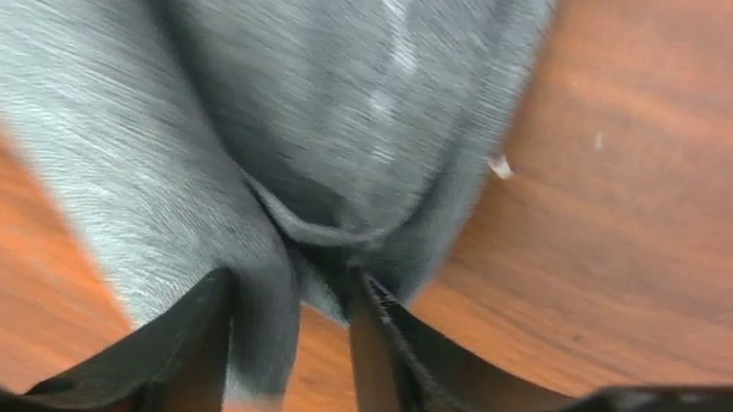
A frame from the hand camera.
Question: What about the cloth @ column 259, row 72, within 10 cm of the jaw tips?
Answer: yes

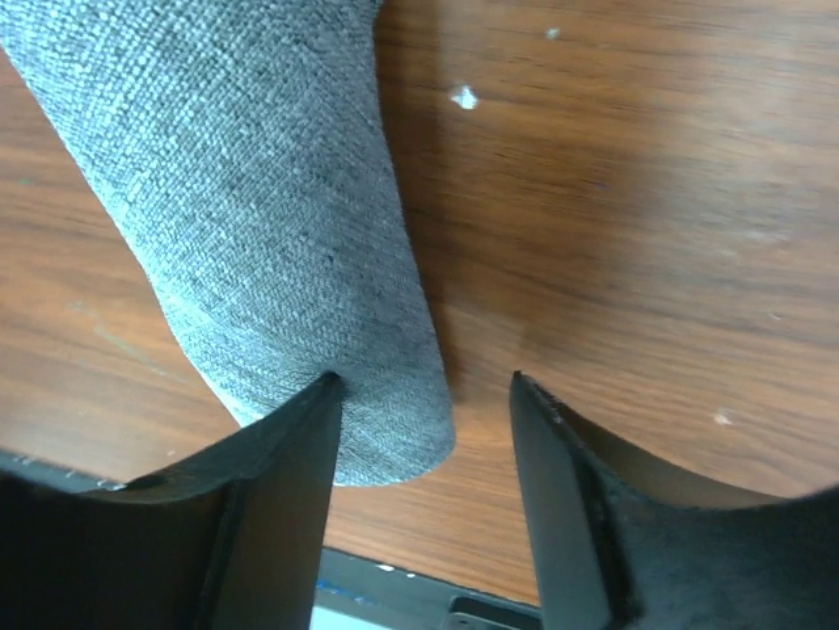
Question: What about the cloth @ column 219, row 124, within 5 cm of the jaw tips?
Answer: no

